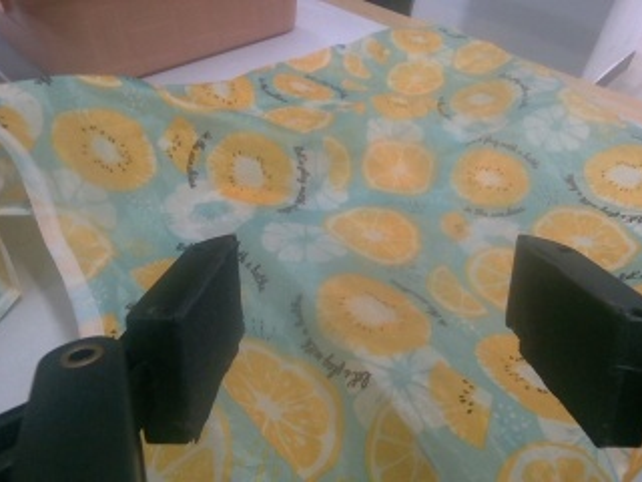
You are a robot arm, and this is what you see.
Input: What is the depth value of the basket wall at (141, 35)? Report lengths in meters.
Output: 0.348
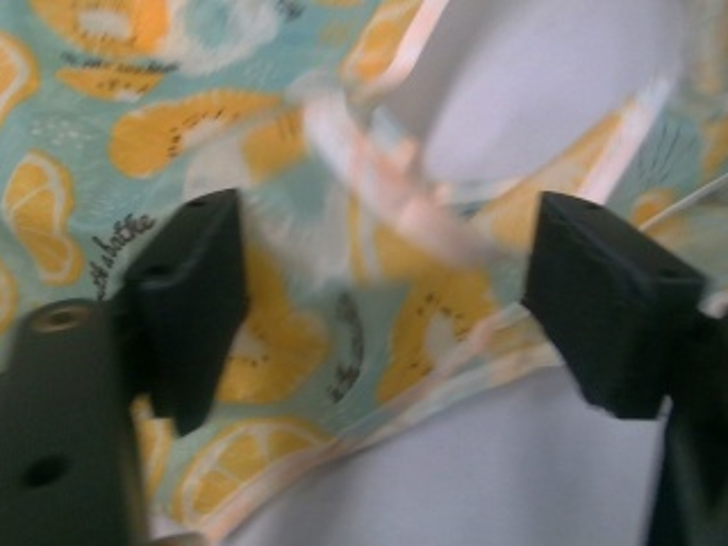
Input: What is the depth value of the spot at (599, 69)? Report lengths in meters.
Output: 0.177
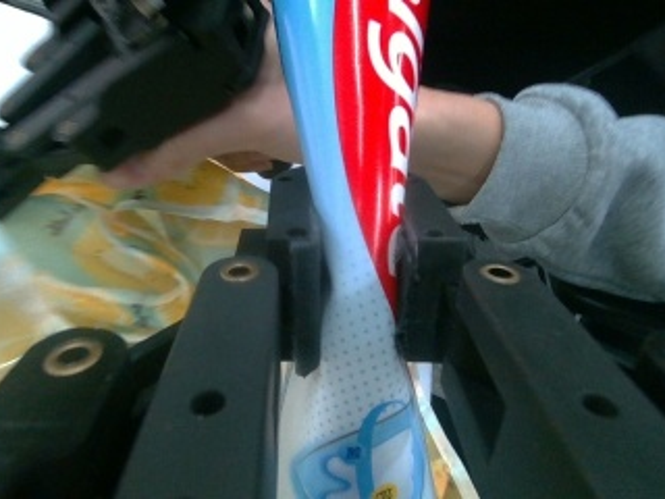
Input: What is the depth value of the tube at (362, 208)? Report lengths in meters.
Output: 0.095
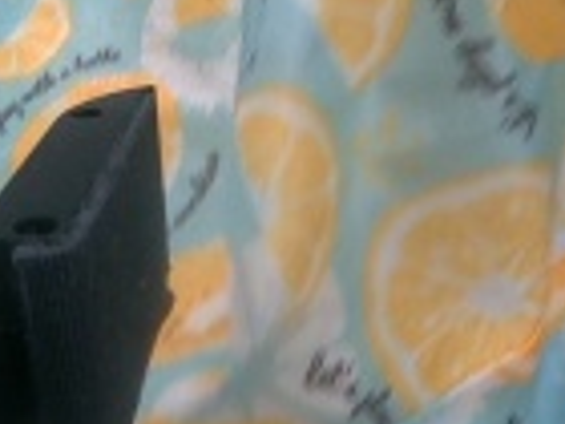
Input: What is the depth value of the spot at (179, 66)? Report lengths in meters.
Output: 0.223
